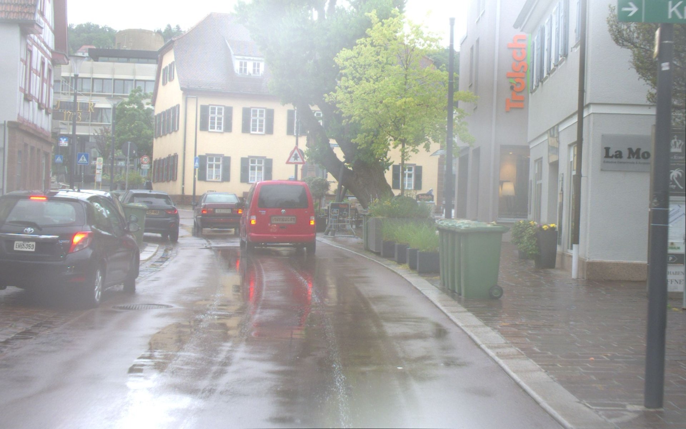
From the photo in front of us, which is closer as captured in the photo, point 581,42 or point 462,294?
point 462,294

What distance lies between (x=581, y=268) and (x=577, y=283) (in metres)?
1.05

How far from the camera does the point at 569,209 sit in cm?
2836

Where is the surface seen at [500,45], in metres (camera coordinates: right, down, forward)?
(4.98, -5.09, 38.17)

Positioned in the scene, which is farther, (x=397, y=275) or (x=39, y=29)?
(x=39, y=29)

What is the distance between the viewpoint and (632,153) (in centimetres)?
2124

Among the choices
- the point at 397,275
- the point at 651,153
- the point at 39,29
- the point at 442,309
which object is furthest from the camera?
the point at 39,29

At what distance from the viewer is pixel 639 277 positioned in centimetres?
2126

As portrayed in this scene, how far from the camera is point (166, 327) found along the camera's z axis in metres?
13.7

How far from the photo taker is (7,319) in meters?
13.8

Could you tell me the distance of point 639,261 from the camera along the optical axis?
21.2 metres

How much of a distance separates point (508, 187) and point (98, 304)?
24.0 metres

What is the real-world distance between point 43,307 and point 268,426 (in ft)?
27.3

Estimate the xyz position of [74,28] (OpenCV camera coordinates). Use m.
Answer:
(-8.98, -6.07, 41.32)

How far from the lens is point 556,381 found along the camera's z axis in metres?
9.83

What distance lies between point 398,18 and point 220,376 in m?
27.7

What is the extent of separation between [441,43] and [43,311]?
16.8 metres

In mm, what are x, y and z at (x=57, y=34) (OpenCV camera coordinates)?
(-8958, -5500, 38707)

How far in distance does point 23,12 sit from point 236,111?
1680 inches

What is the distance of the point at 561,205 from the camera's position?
93.0 feet

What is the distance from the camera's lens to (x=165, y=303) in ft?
53.5

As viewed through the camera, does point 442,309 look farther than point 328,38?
No

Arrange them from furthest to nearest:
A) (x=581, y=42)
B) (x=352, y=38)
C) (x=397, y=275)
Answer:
(x=352, y=38) > (x=581, y=42) > (x=397, y=275)
